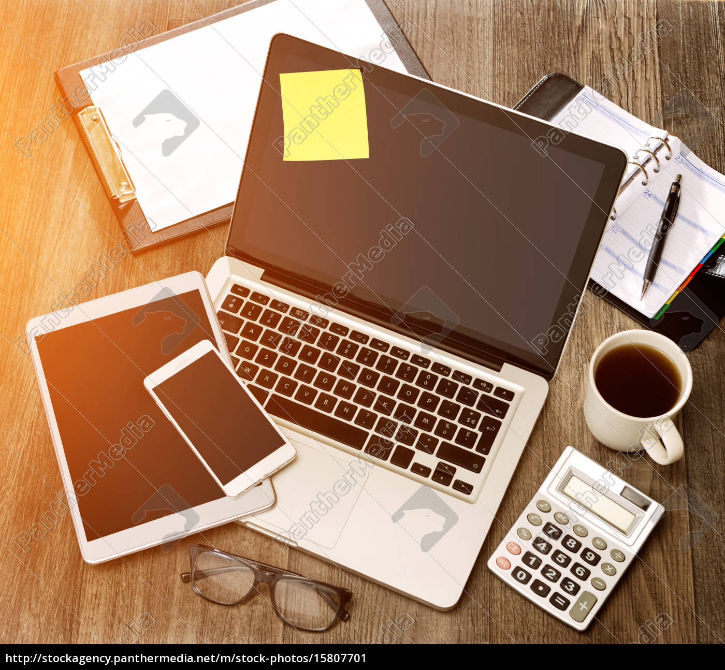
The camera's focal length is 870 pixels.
Operator: What would a ruler say the eyeglasses is, lengthwise? Answer in a sentence.
Robot: The real-world length of the eyeglasses comes to approximately 14.8 cm.
Operator: In the real world, how wide is the laptop? Answer in a sentence.
Robot: The laptop measures 32.4 cm across.
Operator: Is the white calculator more than 5 cm in width? (Y/N)
Robot: Y
Operator: The laptop keyboard: how long? Answer in a sentence.
Robot: The object referred to as the laptop keyboard is roughly 28.3 cm long.
Operator: Does a 9 cm opening suffice to grasp the white tablet across its width? (Y/N)
Robot: N
Operator: need width of the white smartphone
Answer in a sentence.
Robot: The width of the white smartphone is 7.2 cm.
